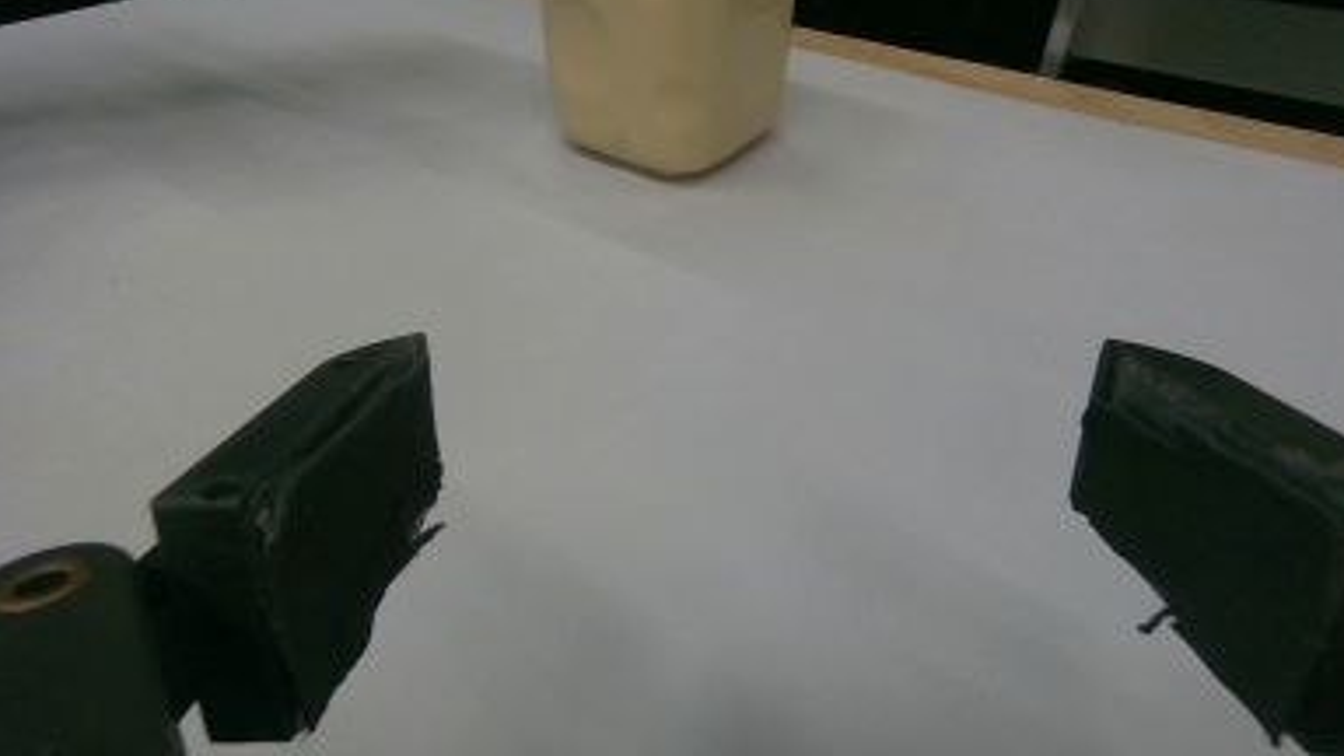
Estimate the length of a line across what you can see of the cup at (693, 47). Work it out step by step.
Real span ≈ 9.9 cm
Edges: (544, 47), (789, 47)
Apparent span = 789 − 544 = 245 px
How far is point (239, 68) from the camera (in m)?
0.42
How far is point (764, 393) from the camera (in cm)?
21.6
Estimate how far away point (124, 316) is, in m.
0.24
